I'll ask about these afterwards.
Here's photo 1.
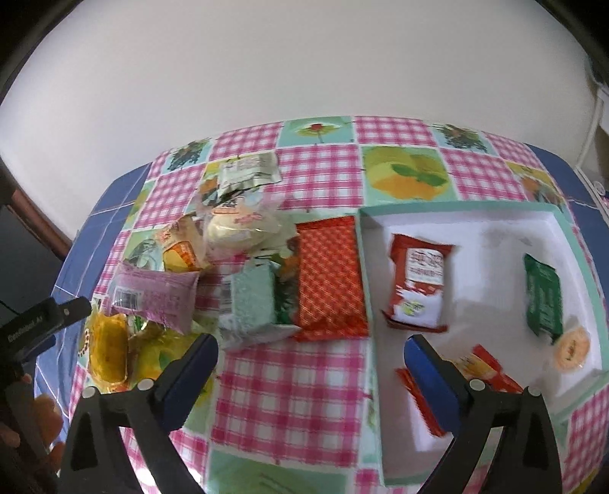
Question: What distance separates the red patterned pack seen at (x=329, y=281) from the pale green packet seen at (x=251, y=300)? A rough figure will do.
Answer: about 66 mm

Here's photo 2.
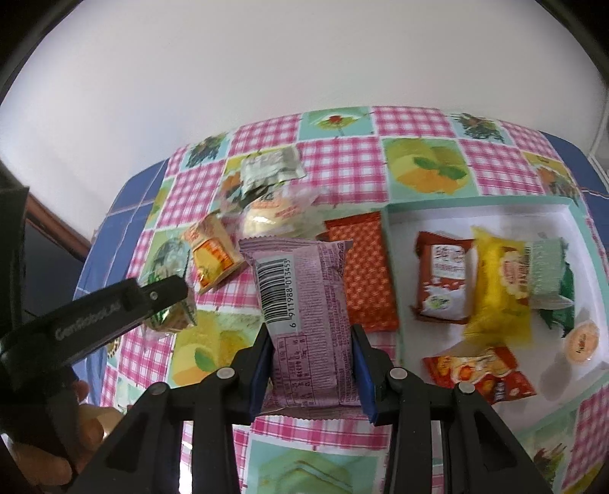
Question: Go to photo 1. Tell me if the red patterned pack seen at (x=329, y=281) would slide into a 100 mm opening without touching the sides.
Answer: yep

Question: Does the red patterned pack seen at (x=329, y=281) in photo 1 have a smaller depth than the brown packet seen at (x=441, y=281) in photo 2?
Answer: nope

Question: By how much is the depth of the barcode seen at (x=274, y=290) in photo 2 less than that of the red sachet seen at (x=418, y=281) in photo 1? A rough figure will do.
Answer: 61 mm

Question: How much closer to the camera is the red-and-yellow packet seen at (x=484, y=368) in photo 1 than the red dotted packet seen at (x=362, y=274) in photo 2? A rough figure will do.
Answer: 101 mm

